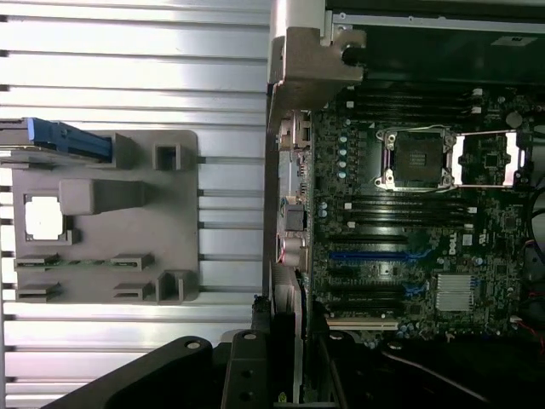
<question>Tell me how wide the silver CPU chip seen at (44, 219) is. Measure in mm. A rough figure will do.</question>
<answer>44 mm</answer>
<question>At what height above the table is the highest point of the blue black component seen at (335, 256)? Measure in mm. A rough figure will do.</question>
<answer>29 mm</answer>
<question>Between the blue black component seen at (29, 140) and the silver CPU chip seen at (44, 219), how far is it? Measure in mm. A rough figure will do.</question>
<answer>179 mm</answer>
